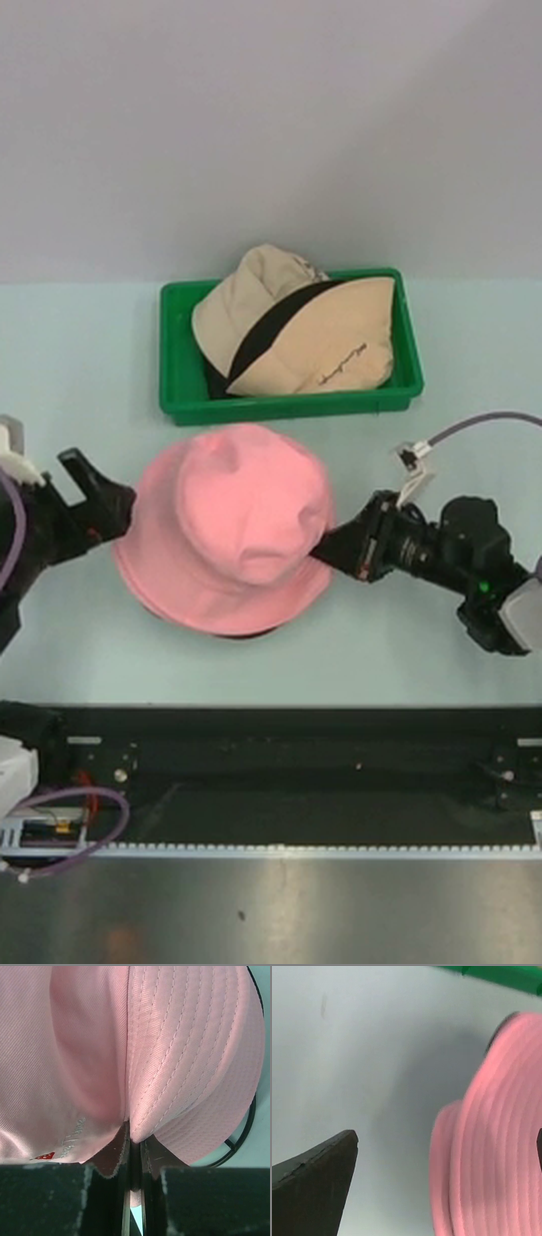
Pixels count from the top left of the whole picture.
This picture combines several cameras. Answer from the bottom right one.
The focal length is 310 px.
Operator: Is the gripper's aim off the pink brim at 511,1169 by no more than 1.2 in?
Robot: No.
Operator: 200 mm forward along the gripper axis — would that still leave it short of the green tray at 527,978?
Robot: Yes.
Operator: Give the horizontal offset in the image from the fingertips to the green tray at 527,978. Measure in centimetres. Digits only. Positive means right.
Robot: 10.7
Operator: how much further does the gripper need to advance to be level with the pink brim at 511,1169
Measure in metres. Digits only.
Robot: 0.006
